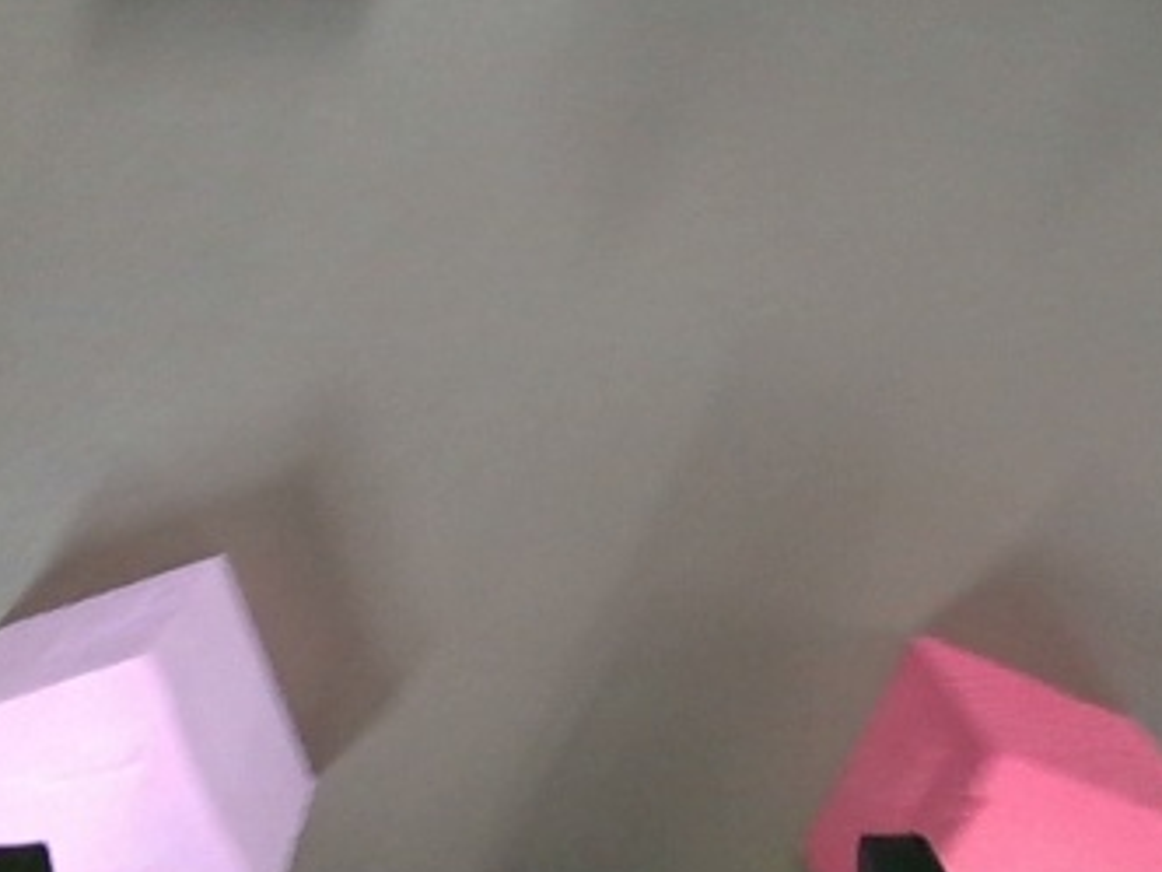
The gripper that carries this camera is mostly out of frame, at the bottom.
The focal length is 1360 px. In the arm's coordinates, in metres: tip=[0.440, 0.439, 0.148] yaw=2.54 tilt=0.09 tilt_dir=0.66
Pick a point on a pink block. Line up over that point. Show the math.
Pink block: at (106, 765)
Spot straight below the gripper: (511, 496)
Error right in the picture ≈ -0.076 m
Error up in the picture ≈ -0.035 m
Picture right, in the arm's axes = (cos(yaw), sin(yaw)) = (cos(2.54), sin(2.54)) = (-0.824, 0.566)
Picture up, in the arm's axes = (-sin(yaw), cos(yaw)) = (-0.566, -0.824)
Move = error right × picture right + error up × picture up = -0.076 × (-0.824, 0.566) + (-0.035) × (-0.566, -0.824) = (0.082, -0.014) m
Goal = tip + move = (0.440, 0.439) + (0.082, -0.014) = (0.522, 0.425) m
Length of the move = √(0.082² + (-0.014)²) = 0.083 m
Lined up to begin with (within 0.02 m)? 0.083 ≥ 0.02, so no
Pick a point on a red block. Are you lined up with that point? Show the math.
Red block: at (1027, 835)
Spot straight below the gripper: (511, 496)
Error right in the picture ≈ 0.102 m
Error up in the picture ≈ -0.051 m
Picture right, in the arm's axes = (cos(yaw), sin(yaw)) = (cos(2.54), sin(2.54)) = (-0.824, 0.566)
Picture up, in the arm's axes = (-sin(yaw), cos(yaw)) = (-0.566, -0.824)
Move = error right × picture right + error up × picture up = 0.102 × (-0.824, 0.566) + (-0.051) × (-0.566, -0.824) = (-0.055, 0.100) m
Goal = tip + move = (0.440, 0.439) + (-0.055, 0.100) = (0.385, 0.539) m
Length of the move = √((-0.055)² + 0.100²) = 0.114 m
Lined up (within 0.02 m)? 0.114 ≥ 0.02, so no
